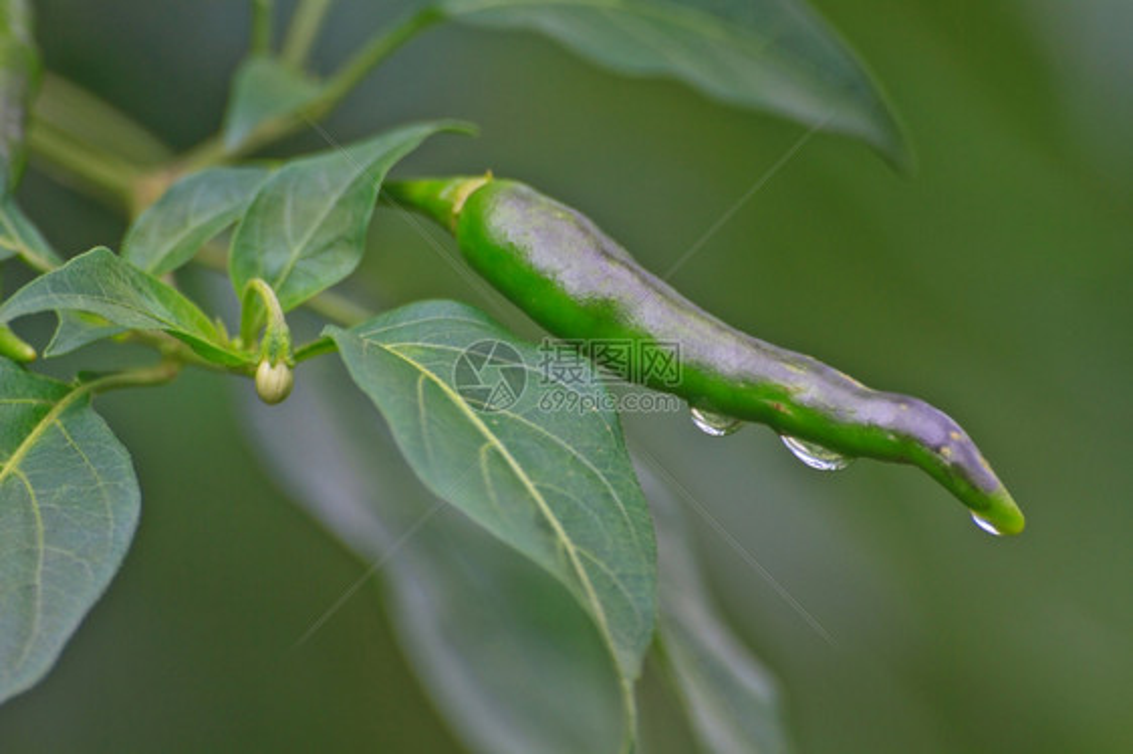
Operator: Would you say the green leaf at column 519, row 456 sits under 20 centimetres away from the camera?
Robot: Yes.
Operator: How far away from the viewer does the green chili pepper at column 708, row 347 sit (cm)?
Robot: 17.5 centimetres.
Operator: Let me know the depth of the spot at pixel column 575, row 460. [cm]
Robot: 17.1 centimetres.
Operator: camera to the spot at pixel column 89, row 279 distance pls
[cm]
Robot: 16.7 centimetres.
